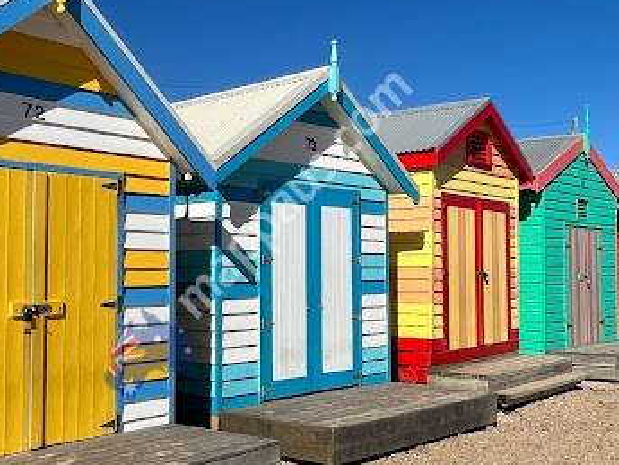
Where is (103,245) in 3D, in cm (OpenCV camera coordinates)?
(-154, 9, 648)

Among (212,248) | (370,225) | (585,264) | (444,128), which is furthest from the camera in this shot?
(585,264)

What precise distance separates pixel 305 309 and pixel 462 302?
3569mm

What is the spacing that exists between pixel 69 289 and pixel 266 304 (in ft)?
8.90

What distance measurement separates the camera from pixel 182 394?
833 centimetres

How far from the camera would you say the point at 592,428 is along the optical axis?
9656mm

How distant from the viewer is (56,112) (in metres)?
6.19

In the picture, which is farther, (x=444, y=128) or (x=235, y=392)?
(x=444, y=128)

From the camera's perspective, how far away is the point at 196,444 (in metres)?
6.20

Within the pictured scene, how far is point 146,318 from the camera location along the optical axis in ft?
22.3

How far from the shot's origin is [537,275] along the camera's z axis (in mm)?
13634

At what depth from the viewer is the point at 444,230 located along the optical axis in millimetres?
11481

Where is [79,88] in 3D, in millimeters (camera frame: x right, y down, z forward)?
(-1685, -1053, 6369)

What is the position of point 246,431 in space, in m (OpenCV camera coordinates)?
(-0.55, 1.74, 7.66)

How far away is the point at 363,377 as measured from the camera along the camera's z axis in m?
9.65

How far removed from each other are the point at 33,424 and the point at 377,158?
16.3 ft

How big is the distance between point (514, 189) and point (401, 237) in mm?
2567

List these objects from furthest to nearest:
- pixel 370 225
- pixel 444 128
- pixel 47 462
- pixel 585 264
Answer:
pixel 585 264 → pixel 444 128 → pixel 370 225 → pixel 47 462

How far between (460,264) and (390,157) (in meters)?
2.77

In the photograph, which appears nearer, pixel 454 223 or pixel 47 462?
pixel 47 462

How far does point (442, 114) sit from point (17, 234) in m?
7.56

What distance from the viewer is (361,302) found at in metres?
9.57

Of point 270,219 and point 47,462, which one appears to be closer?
point 47,462
